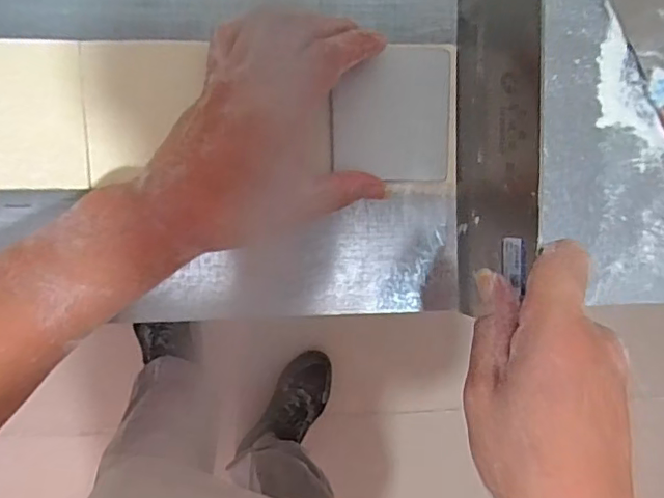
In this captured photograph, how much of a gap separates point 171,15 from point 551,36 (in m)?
0.255

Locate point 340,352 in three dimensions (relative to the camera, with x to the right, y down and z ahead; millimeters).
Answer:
(21, 240, 1355)

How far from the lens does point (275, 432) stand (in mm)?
1166

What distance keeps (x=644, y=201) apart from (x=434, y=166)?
6.65 inches

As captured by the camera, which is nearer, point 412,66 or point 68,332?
point 68,332

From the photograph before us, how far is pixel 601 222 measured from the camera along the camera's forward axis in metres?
0.420

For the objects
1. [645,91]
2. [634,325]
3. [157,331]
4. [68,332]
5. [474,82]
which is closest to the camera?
[68,332]

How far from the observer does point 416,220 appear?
16.03 inches

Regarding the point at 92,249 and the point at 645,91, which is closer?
the point at 92,249

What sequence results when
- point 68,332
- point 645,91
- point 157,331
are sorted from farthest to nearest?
point 157,331 > point 645,91 > point 68,332

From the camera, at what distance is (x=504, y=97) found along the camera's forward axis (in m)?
0.315

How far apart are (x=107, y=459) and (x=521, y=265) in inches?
26.87

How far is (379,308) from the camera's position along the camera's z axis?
0.415 meters

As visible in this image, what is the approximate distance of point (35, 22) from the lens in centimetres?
38.2

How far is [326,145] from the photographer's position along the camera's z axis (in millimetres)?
374

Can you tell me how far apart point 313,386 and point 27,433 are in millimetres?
589

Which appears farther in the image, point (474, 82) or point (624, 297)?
point (624, 297)

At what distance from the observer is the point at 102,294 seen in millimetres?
296

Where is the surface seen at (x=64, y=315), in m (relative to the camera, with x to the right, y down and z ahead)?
(-0.129, 0.032, 0.285)

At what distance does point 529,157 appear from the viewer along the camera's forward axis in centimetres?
29.5

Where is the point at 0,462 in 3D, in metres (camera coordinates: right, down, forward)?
(-0.672, 0.432, 1.198)

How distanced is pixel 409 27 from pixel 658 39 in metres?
0.175

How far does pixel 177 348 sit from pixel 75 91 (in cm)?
82.1
